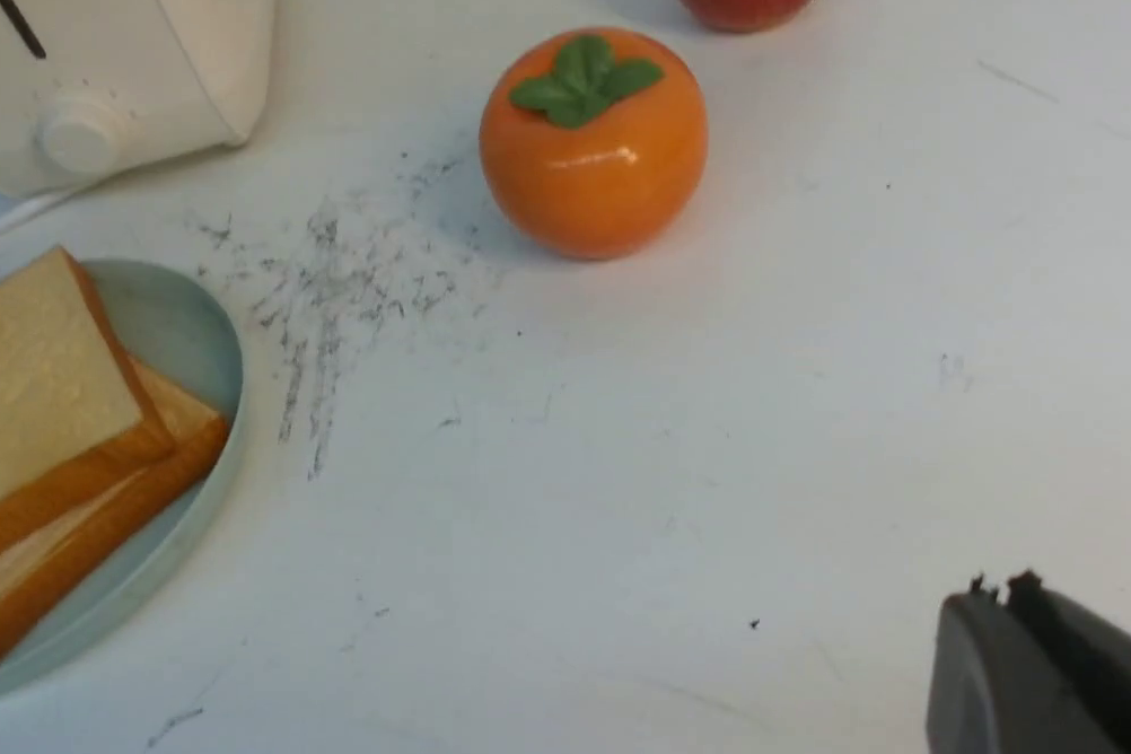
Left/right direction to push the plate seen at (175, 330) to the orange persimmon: right.
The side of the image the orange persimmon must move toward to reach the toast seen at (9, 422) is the left.
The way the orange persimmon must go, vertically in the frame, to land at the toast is down.
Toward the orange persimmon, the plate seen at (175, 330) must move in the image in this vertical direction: up.
